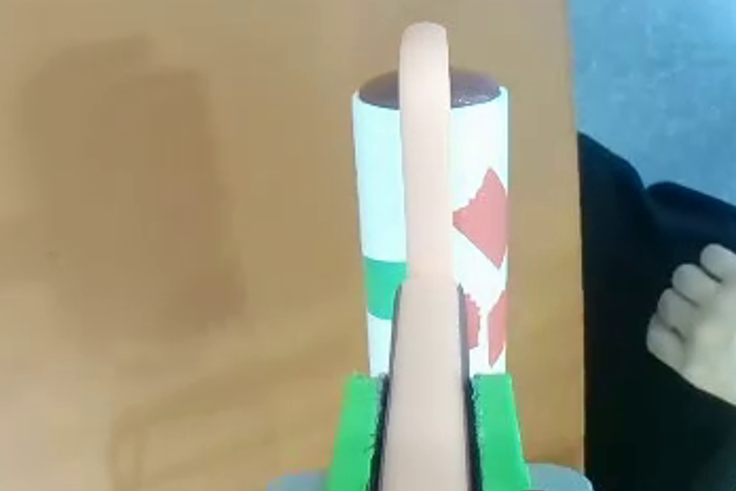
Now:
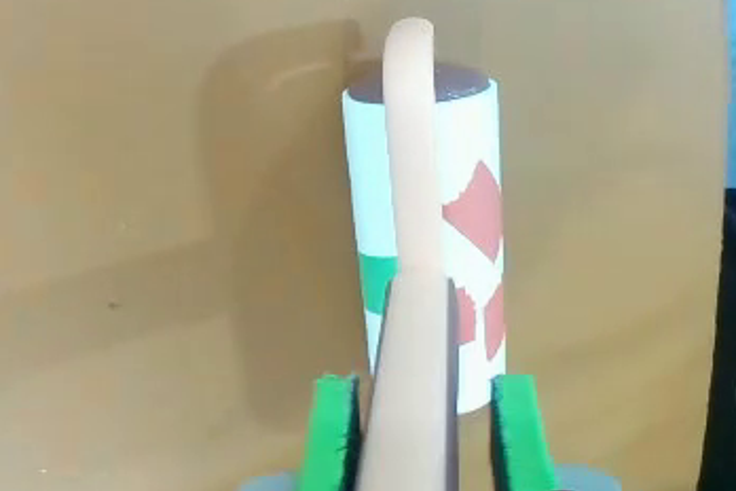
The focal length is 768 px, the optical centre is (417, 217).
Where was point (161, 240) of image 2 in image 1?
[80, 210]
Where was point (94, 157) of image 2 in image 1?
[28, 146]
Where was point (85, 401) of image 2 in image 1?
[23, 337]
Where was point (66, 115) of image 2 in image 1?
[7, 114]
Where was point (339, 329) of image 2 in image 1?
[225, 285]
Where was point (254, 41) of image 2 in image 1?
[148, 56]
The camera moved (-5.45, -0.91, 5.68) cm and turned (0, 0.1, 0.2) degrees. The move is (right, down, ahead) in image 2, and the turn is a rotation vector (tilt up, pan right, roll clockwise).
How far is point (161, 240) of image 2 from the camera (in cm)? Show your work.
Match in image 1: (80, 210)
Lens distortion: too large to triangulate
Depth ~ 22.2 cm
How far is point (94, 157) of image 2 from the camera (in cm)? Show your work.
Match in image 1: (28, 146)
Lens distortion: too large to triangulate
Depth ~ 20.5 cm
